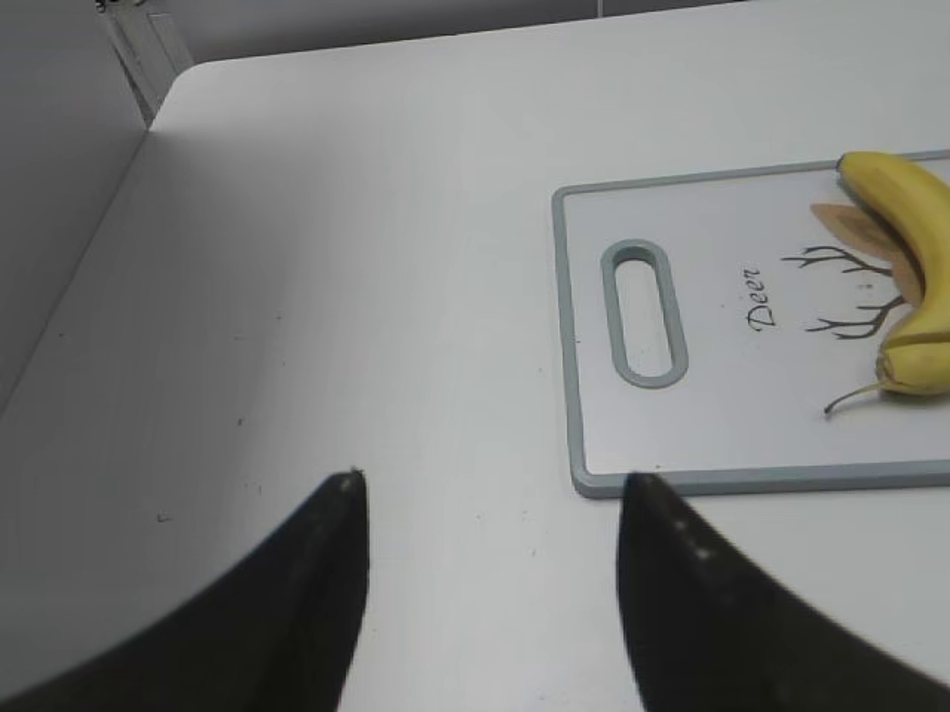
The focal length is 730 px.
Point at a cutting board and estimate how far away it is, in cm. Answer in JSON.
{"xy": [710, 340], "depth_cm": 39.8}
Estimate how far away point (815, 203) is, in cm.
45.2
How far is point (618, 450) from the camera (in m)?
0.363
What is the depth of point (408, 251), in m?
0.484
